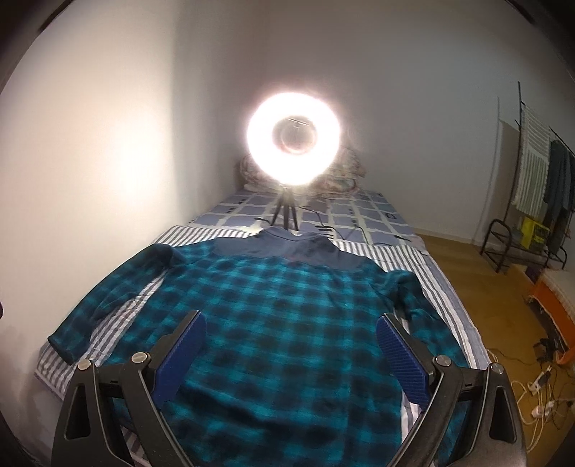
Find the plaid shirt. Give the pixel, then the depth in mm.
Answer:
[288, 323], 427 mm

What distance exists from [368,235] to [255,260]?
495mm

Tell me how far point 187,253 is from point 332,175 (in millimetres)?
1042

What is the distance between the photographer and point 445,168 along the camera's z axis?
5.477ft

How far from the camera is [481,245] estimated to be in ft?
6.148

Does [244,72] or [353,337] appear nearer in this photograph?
[353,337]

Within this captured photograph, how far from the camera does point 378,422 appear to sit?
23.3cm

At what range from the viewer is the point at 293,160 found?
2.472 ft

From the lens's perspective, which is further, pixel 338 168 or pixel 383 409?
pixel 338 168

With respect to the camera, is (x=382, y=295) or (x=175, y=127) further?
(x=175, y=127)

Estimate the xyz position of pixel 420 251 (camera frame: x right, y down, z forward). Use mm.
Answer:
(514, 6, 767)

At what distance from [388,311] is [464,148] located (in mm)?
2186

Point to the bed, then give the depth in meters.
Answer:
(363,218), 1.076 meters

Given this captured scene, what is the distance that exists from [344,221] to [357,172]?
0.519 metres

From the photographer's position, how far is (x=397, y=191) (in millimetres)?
1850

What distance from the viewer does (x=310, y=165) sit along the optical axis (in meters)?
0.755

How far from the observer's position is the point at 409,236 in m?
0.899

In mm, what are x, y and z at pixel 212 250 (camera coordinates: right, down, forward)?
(-234, 2, 671)

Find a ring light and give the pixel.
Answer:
[293,141]

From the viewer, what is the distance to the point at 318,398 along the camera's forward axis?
0.279 m
